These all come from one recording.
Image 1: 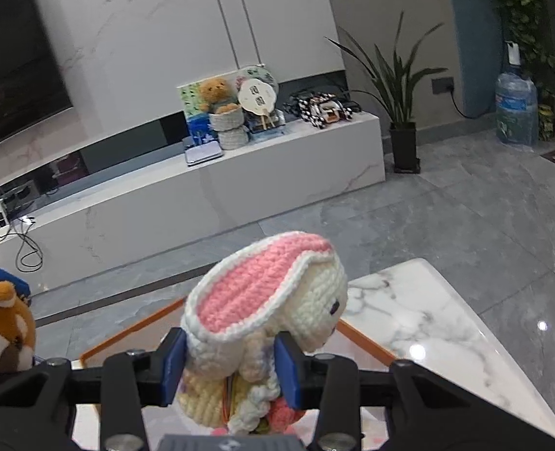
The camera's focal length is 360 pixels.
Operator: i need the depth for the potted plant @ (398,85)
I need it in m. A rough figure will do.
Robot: 1.5 metres.
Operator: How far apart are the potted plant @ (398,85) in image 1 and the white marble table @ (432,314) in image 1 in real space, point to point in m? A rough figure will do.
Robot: 1.3 metres.
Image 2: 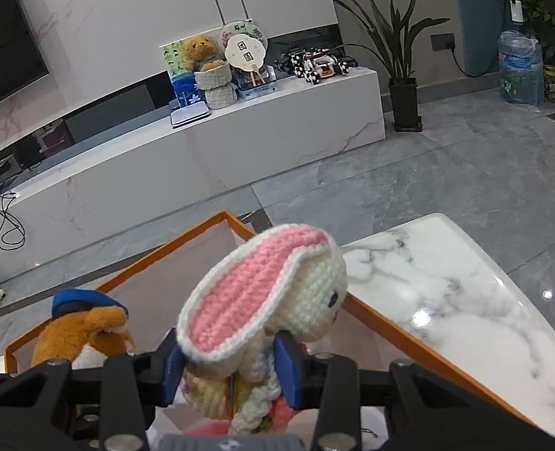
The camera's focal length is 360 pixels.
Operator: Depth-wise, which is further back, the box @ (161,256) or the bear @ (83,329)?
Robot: The box.
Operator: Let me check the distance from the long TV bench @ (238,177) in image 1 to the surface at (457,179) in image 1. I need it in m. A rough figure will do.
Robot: 1.0 metres.
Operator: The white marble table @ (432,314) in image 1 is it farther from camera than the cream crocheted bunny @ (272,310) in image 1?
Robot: Yes.
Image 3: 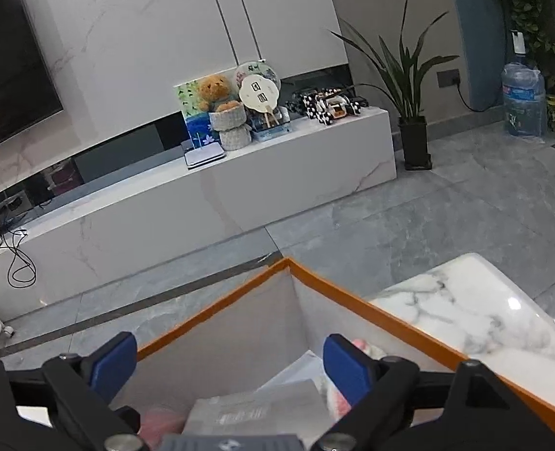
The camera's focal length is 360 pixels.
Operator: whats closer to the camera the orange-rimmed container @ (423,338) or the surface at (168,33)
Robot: The orange-rimmed container @ (423,338).
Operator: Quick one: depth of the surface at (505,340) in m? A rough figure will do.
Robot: 0.3 metres.
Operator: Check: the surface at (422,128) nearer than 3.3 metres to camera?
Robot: Yes.
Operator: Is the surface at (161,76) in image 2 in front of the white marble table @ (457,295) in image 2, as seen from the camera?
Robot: No.
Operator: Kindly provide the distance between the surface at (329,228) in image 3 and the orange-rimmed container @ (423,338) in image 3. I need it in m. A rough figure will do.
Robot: 1.1 metres.
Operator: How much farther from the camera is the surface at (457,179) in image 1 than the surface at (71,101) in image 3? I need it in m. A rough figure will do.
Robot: 0.3 metres.
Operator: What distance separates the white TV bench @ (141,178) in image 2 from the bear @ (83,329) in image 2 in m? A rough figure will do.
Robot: 1.2 metres.
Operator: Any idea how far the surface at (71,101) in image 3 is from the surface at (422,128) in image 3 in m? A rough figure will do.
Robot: 1.5 metres.
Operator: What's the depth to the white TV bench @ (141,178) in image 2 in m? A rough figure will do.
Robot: 1.3 metres.
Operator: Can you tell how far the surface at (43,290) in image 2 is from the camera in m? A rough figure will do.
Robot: 1.2 metres.
